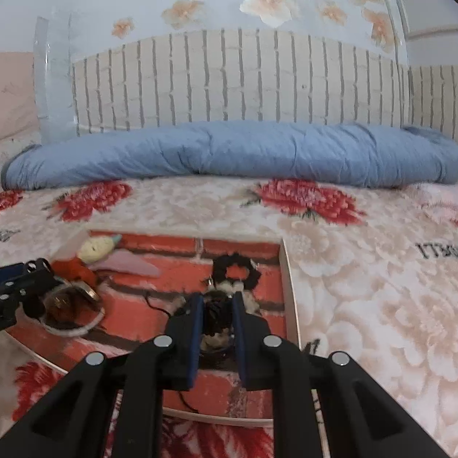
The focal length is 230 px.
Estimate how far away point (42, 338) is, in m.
0.186
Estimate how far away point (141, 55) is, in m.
0.766
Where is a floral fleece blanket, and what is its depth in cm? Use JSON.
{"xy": [397, 289], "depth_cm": 23.0}
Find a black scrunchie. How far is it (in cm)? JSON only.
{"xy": [224, 261], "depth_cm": 28.8}
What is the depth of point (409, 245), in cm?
31.8
